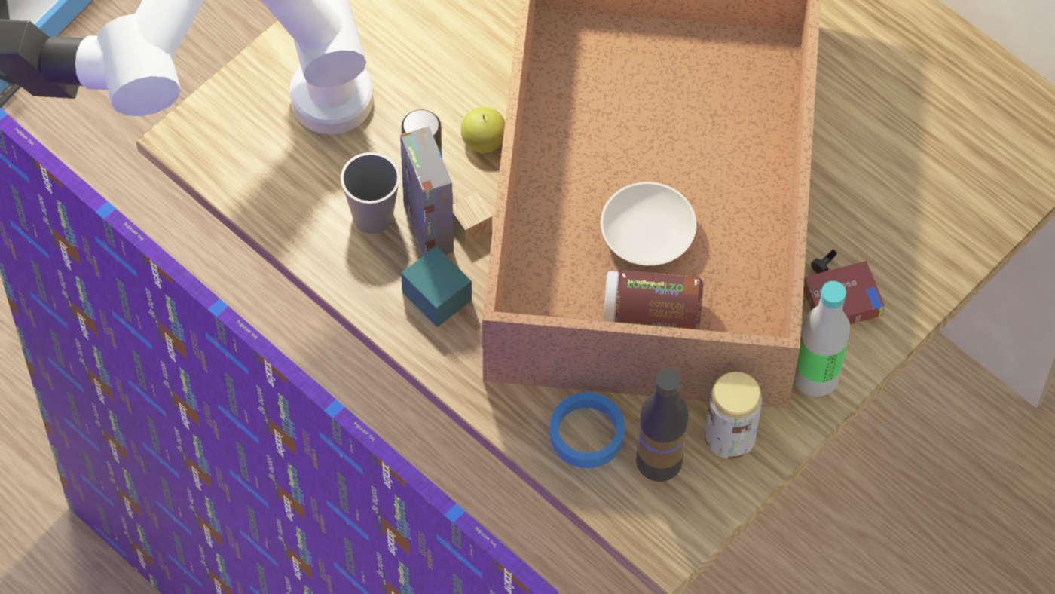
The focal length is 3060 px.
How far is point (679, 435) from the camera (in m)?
3.83
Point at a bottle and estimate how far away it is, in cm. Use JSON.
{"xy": [823, 343], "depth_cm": 387.0}
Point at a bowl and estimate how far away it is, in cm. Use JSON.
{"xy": [648, 224], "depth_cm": 410.8}
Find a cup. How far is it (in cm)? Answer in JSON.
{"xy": [371, 191], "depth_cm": 411.0}
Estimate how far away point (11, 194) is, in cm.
383.3
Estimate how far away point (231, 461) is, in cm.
393.2
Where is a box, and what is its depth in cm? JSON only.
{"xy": [436, 286], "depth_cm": 400.5}
